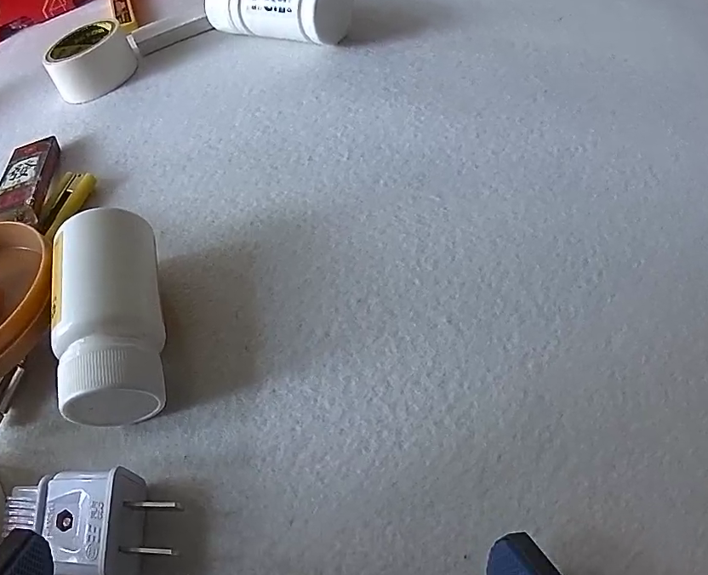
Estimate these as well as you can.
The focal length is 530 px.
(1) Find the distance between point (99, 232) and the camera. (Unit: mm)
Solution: 144
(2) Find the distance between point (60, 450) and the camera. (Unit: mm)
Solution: 142
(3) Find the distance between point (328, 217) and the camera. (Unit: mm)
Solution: 186
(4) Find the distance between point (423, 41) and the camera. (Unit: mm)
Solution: 251
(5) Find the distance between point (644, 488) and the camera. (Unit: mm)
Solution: 126
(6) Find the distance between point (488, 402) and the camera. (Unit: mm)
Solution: 144
